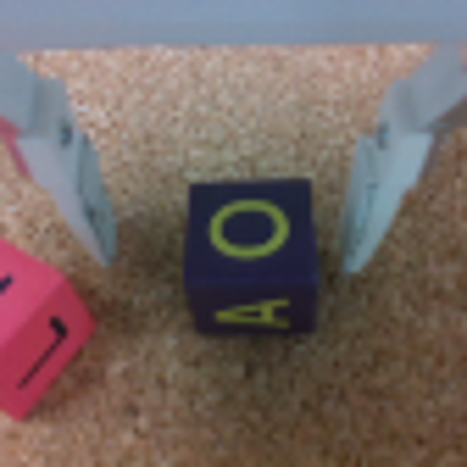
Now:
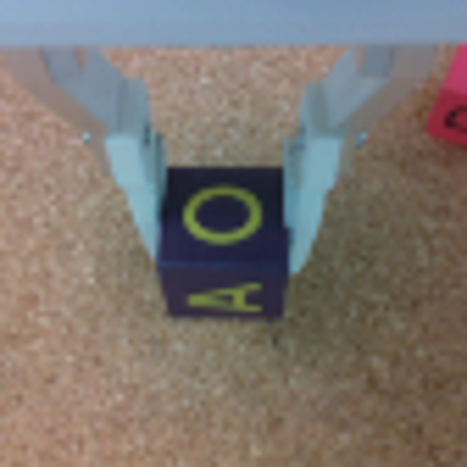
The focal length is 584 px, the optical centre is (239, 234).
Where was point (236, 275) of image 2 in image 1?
moved
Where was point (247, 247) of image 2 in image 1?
moved
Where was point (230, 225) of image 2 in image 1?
moved
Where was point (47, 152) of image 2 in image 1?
out of view
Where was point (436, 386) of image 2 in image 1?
out of view
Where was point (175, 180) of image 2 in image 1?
moved
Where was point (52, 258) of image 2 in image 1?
out of view
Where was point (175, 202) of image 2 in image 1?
moved
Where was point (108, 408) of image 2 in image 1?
out of view
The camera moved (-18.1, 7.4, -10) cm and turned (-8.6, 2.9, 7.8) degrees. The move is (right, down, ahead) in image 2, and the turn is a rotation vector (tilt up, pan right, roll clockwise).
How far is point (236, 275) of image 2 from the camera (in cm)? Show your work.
Match in image 1: it moved, so can't triangulate
Depth by eye ~ 17.9 cm
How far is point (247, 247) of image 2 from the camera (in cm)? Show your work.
Match in image 1: it moved, so can't triangulate
Depth by eye ~ 17.6 cm
